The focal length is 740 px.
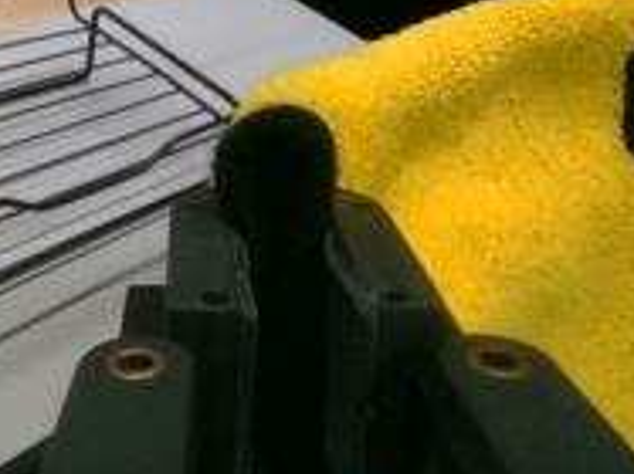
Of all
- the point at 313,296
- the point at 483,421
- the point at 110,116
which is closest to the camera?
the point at 483,421

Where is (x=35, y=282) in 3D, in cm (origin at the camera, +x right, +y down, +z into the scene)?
(-11.0, 1.8, 27.5)

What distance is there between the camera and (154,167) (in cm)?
35.4

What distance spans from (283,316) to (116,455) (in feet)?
0.109

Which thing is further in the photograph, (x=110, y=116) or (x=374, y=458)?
(x=110, y=116)

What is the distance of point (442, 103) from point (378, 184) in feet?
0.070

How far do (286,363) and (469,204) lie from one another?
81mm

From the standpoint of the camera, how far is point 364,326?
0.077 m

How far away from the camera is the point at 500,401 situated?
0.067 metres

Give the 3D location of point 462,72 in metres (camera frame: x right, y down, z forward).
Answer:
(0.028, -0.033, 0.150)

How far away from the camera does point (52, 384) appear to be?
0.802 feet

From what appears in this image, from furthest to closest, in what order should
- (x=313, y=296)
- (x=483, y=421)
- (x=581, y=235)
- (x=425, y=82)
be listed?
1. (x=581, y=235)
2. (x=425, y=82)
3. (x=313, y=296)
4. (x=483, y=421)

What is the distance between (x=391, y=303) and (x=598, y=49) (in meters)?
0.111

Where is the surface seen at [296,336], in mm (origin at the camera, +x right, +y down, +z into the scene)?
(-3, 12, 88)

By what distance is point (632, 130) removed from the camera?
6.78 inches

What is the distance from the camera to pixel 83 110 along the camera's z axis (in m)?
0.371

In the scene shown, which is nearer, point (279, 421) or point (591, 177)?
point (279, 421)

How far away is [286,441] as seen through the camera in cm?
8.8

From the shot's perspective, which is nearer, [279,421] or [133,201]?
[279,421]

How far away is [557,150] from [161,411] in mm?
127

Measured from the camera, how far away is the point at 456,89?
0.494 feet

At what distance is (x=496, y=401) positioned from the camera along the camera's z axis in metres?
0.067

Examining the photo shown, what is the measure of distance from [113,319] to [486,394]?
22.7 centimetres
